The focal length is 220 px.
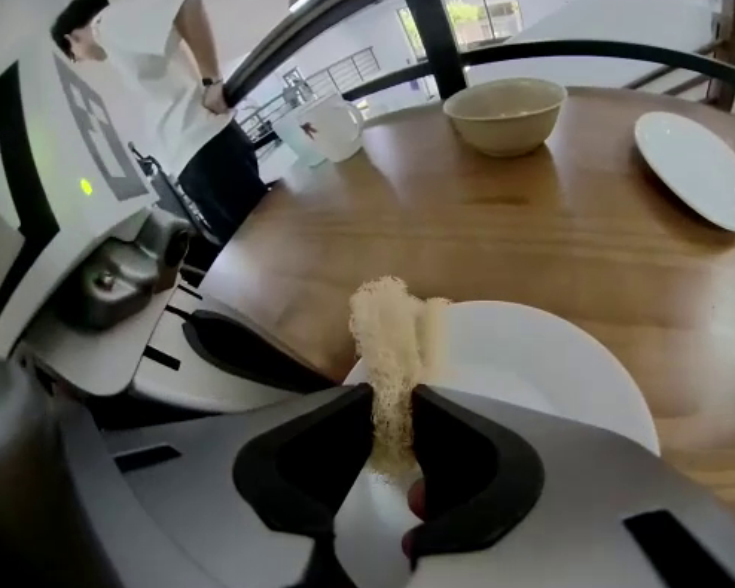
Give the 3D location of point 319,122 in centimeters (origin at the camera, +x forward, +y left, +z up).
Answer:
(25.8, 7.2, 22.9)

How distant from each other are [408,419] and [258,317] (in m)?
0.183

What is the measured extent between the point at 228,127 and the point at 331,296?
2.467 ft

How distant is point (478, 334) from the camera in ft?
0.341

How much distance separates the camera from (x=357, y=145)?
30.2 centimetres

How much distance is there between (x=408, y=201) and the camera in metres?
0.194

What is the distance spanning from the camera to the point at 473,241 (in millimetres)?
140

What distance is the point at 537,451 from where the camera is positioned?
0.045 meters

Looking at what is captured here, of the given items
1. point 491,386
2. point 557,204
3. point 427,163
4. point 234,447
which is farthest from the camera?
point 427,163

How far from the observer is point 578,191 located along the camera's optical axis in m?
0.111

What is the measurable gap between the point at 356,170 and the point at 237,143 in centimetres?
58.8

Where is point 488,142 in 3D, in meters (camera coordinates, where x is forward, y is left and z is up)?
(0.148, -0.099, 0.128)

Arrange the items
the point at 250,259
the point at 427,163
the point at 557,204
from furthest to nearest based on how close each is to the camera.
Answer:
1. the point at 250,259
2. the point at 427,163
3. the point at 557,204

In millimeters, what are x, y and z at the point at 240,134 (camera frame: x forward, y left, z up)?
(592, 428, 499)

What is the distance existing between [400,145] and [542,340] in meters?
0.284

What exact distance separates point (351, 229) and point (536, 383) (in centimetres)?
19.1

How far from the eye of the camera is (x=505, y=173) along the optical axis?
15.4 cm

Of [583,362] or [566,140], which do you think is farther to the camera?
[566,140]

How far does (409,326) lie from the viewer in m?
0.112

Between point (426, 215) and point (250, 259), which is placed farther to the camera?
point (250, 259)

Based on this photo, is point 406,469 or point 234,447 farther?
point 406,469

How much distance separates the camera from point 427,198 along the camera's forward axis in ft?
0.603

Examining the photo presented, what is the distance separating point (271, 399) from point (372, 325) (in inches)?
2.22
